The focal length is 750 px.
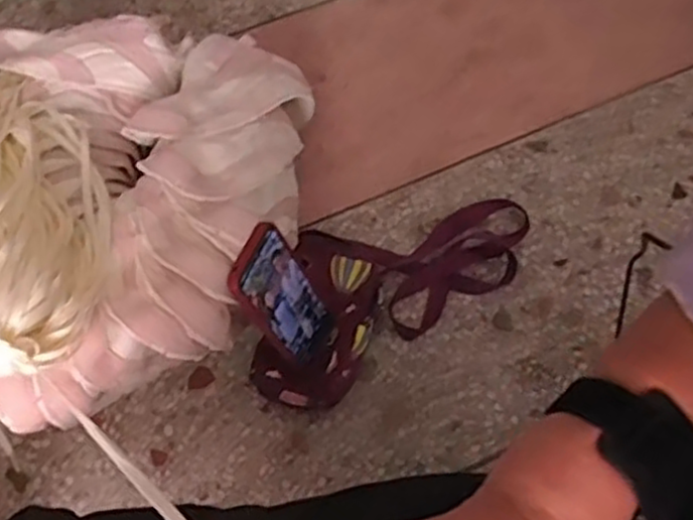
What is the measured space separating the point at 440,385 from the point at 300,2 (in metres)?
0.558

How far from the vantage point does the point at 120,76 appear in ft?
2.553

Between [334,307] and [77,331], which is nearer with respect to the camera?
[77,331]

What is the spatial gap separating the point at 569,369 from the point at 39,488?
1.888ft

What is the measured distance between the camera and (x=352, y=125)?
93.6cm

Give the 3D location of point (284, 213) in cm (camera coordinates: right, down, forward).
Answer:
(-6.6, -5.0, 79.4)

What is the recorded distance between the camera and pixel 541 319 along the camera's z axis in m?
0.854

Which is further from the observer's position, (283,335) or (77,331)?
(283,335)

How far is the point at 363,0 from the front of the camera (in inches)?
40.12

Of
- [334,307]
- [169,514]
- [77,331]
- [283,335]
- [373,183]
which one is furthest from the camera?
[373,183]

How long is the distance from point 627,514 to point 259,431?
0.536m

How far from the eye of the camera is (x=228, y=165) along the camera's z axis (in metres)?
0.725

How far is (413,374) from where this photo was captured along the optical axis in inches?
32.35

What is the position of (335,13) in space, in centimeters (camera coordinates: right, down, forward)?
(-1.4, -33.2, 100.8)

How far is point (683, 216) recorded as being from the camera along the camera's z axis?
3.011 ft

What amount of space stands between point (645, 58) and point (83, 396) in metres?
0.894

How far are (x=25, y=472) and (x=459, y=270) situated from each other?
51.3cm

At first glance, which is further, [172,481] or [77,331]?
[172,481]

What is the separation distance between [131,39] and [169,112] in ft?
0.370

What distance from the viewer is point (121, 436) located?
774mm

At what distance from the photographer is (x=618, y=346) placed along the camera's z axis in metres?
0.320

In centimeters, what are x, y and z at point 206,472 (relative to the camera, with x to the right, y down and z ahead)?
(-14.4, 21.9, 76.5)

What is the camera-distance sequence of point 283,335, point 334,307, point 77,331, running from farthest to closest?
point 334,307 > point 283,335 > point 77,331
